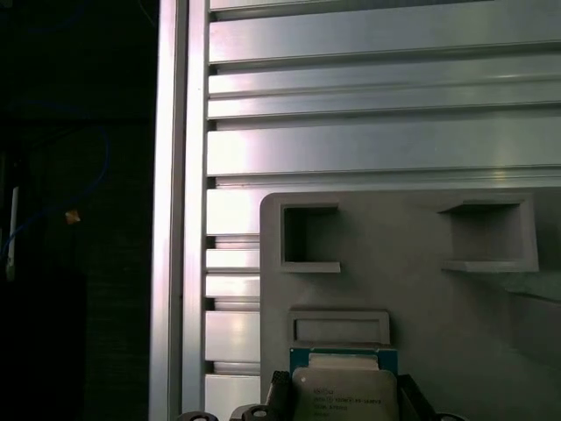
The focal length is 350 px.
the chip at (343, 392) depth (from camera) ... 13.6cm
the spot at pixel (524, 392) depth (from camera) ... 20.9cm
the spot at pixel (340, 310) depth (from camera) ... 21.1cm
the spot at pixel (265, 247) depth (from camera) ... 21.3cm
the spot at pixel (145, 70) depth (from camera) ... 119.7cm
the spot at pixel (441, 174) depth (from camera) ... 21.7cm
